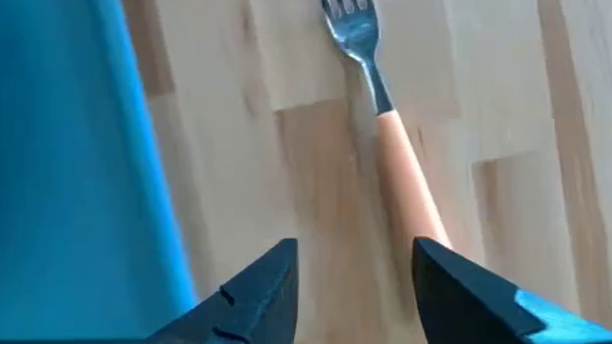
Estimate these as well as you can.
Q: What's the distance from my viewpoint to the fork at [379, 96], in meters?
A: 0.196m
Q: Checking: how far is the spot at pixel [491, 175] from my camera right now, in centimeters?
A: 20.0cm
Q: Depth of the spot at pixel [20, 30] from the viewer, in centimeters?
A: 20.0cm
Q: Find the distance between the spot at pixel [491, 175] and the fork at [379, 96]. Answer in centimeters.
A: 6.9cm
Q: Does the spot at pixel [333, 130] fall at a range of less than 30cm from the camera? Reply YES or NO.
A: YES
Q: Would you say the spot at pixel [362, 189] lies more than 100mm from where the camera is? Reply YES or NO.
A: YES
